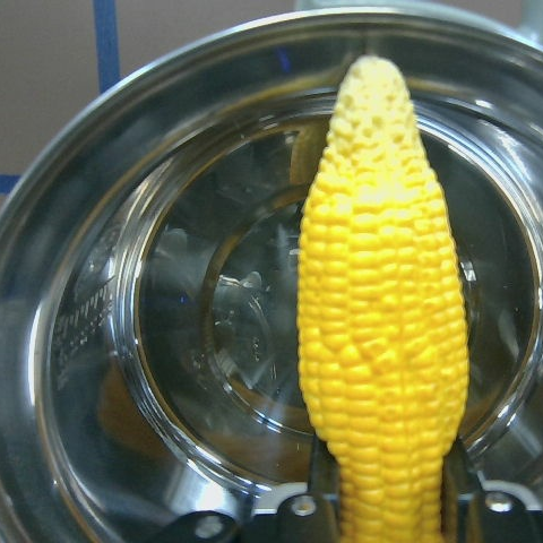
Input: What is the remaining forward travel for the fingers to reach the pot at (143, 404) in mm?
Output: About 77 millimetres along the axis.
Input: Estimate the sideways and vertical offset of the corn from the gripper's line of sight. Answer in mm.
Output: 3 millimetres left and 51 millimetres up, roughly.
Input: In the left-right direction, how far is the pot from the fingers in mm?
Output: Roughly 104 millimetres left for the pot.
